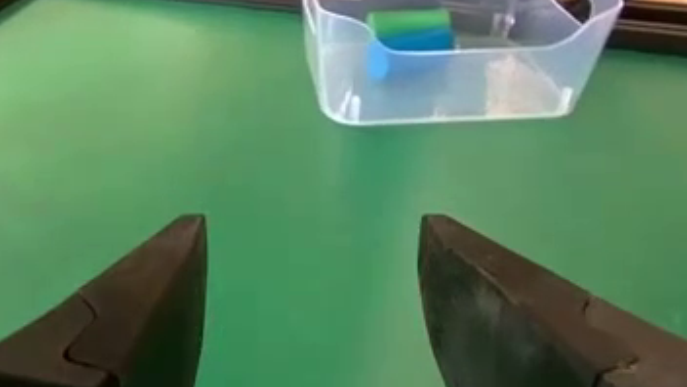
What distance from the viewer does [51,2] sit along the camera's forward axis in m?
0.558

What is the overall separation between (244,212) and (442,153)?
13.3cm

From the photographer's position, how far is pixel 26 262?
1.005ft

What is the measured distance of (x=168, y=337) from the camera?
7.5 centimetres

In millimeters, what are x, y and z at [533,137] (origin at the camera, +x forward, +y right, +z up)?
(428, 122, 37)

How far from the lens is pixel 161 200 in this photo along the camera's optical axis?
1.156 ft

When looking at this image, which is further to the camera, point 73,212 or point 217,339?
point 73,212

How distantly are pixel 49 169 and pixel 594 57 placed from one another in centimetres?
35.3

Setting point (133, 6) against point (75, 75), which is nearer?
point (75, 75)

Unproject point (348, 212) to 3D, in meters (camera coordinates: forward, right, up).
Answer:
(0.358, 0.001, -0.010)

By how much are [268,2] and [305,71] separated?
0.127 meters

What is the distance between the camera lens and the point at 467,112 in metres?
0.434

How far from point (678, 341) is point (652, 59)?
0.519 meters

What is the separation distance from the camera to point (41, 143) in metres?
0.386

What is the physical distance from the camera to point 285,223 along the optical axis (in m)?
0.345

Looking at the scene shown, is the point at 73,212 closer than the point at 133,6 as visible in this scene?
Yes

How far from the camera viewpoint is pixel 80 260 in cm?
31.1

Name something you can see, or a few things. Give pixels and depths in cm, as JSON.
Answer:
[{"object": "green block", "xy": [416, 28], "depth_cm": 48.1}]
